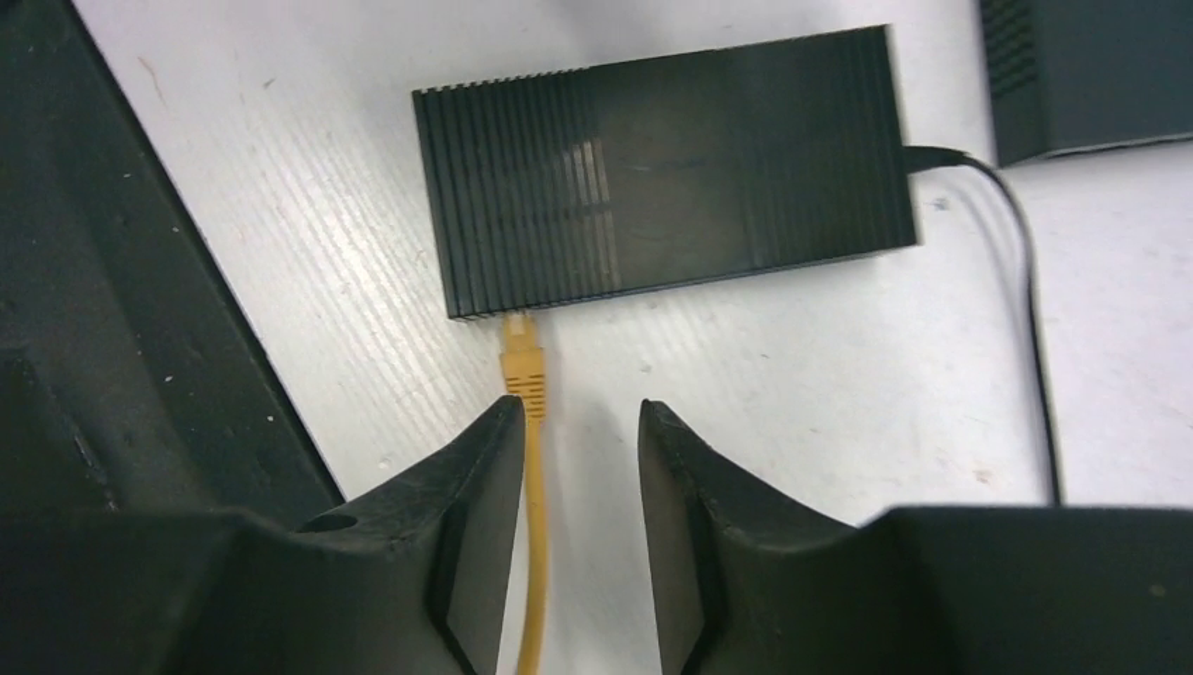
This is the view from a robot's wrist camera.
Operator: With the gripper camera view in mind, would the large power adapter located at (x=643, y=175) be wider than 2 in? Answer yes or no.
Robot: yes
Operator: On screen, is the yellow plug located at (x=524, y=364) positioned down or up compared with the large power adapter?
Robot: down
